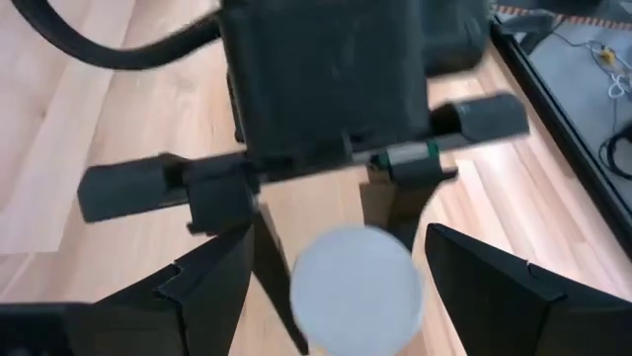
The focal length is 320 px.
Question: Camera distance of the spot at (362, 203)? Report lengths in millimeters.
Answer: 167 mm.

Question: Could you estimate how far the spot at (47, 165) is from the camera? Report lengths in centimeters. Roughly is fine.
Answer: 28 cm.

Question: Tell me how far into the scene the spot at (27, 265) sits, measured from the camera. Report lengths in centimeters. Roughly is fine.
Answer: 24 cm.

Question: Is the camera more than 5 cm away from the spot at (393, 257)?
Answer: Yes.

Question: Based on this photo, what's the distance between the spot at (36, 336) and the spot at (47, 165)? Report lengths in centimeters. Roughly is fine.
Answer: 32 cm.

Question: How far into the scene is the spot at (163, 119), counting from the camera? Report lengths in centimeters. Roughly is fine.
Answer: 33 cm.

